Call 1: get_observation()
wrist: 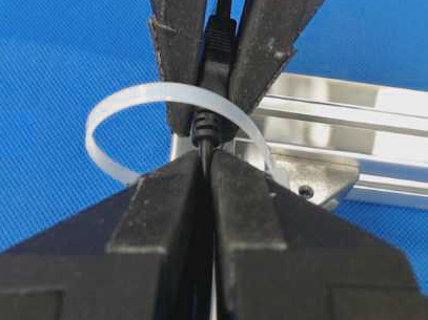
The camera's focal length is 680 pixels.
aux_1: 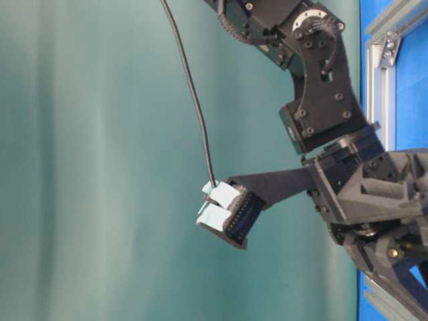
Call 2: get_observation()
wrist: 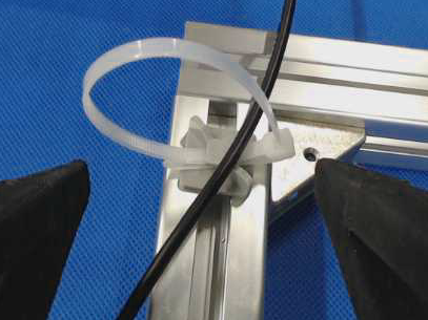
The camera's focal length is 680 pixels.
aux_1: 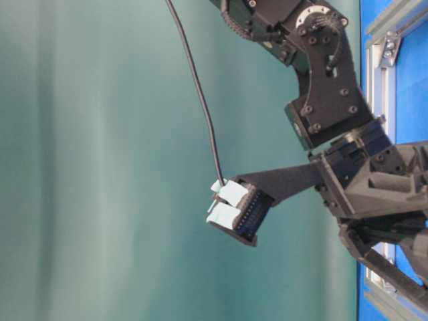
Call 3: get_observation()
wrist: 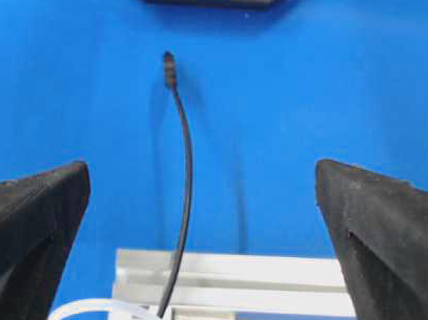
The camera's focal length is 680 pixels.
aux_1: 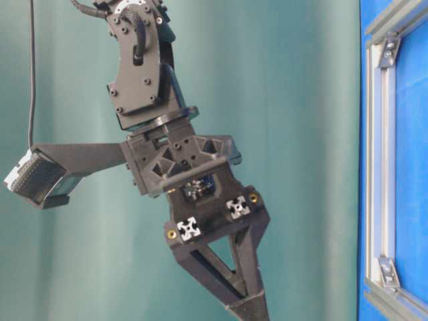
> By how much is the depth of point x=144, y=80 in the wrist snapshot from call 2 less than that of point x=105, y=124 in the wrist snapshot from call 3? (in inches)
6.9 inches
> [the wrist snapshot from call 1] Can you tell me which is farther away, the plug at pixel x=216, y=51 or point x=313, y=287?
the plug at pixel x=216, y=51
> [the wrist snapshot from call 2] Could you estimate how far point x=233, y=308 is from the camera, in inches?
6.7 inches
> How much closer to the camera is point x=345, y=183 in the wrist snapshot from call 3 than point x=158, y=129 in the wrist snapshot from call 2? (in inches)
3.7 inches
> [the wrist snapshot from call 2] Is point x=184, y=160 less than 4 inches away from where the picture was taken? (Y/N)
N
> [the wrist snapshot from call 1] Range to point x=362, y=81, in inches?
10.2 inches
